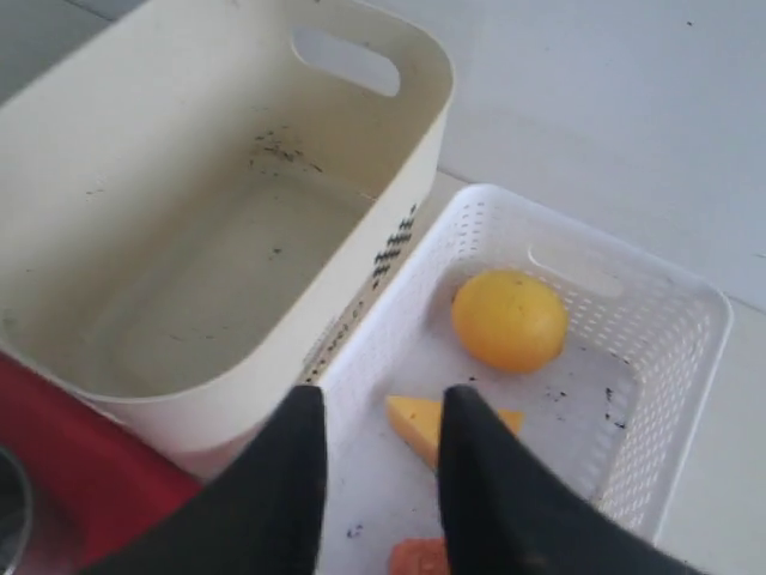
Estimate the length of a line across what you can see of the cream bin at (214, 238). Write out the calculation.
Actual size ≈ 18.4 cm
Edge pixels: (37, 79), (362, 287)
Size in the image = sqrt((362 - 37)^2 + (287 - 79)^2) = 386 px
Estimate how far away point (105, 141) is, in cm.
32.7
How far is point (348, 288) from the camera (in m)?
0.274
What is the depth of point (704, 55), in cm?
28.8
